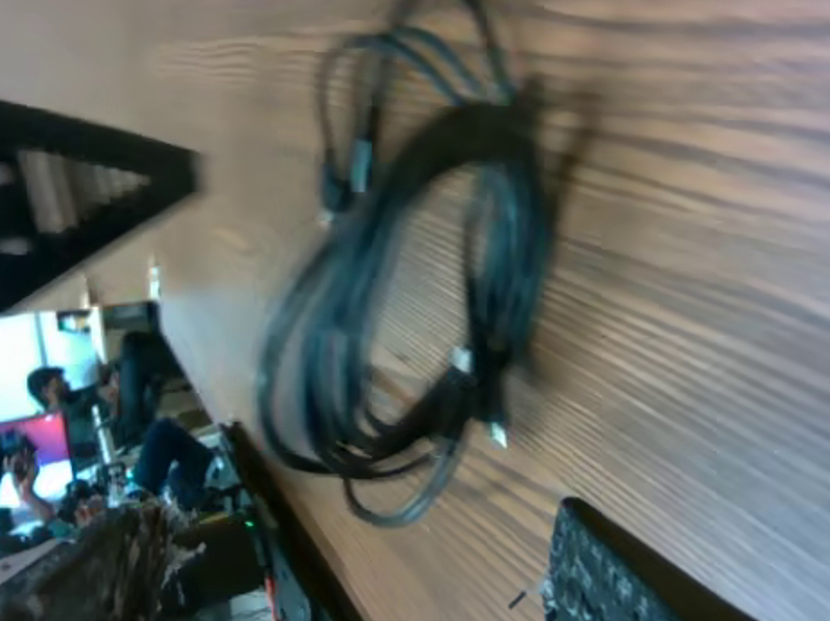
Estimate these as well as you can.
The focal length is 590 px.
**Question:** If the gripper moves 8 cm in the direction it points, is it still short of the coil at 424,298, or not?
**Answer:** yep

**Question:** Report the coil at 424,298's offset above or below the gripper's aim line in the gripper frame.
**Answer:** 3.8 cm down

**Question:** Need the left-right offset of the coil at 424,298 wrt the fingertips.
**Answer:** 2.6 cm to the right

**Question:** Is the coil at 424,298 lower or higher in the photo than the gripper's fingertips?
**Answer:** higher

